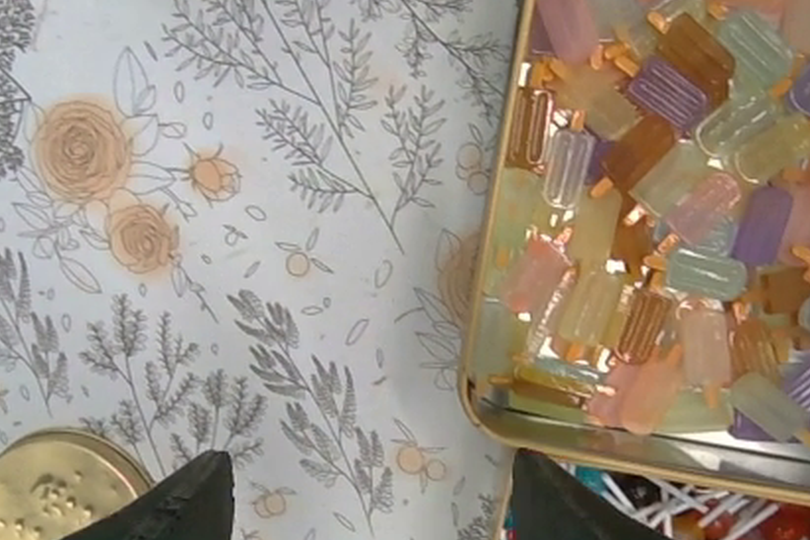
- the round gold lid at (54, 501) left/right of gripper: left
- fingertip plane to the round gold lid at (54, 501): 3.3 inches
